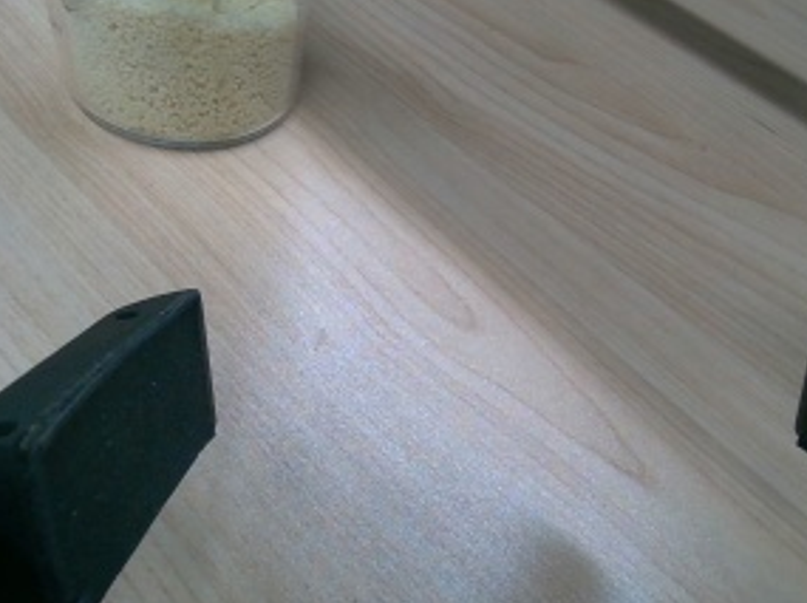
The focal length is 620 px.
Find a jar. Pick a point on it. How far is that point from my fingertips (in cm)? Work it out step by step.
Where the fingertips would meet: at (497, 304), depth: about 11.2 cm
Jar: at (176, 1), depth: about 12.6 cm
Forward = object depth - fingertip depth = 12.6 - 11.2 = 1.4 cm
Right of the fingertips: about -6.5 cm
Down from the fingertips: about -6.2 cm
Straight-line distance = sqrt(forward^2 + right^2 + down^2) = sqrt(1.4^2 + (-6.5)^2 + (-6.2)^2) = 9.1 cm
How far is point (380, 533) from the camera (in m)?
0.107
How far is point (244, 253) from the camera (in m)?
0.137
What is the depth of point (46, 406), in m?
0.056
